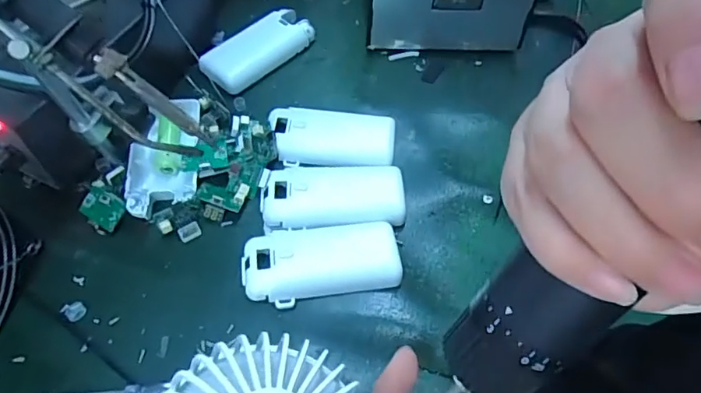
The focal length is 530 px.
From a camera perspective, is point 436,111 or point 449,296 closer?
point 449,296

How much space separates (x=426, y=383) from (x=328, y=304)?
7.1 centimetres

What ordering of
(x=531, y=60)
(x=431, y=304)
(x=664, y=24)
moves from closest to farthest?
(x=664, y=24) → (x=431, y=304) → (x=531, y=60)

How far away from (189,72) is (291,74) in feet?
0.25

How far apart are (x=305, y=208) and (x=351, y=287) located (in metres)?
0.06

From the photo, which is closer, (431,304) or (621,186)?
(621,186)

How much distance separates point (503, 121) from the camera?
1.304ft

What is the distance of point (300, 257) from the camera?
0.32m

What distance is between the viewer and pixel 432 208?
358mm

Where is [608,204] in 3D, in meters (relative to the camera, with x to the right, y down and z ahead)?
(0.062, 0.002, 0.127)

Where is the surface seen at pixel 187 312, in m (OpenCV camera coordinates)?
(-0.098, 0.070, 0.318)

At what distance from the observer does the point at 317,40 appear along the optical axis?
0.44m

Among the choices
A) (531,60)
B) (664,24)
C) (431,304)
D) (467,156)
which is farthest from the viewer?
(531,60)

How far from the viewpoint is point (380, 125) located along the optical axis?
0.38m

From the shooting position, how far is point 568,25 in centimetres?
45.3

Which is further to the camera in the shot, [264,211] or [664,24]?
[264,211]

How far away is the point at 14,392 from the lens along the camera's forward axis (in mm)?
288

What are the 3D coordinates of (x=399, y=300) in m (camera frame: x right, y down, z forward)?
(0.029, 0.062, 0.316)

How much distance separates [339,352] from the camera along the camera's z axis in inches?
11.96

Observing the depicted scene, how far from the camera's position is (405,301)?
1.037 feet

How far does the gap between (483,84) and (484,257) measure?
0.16m

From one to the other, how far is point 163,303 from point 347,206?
12.8 centimetres

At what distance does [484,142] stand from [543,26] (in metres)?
0.14
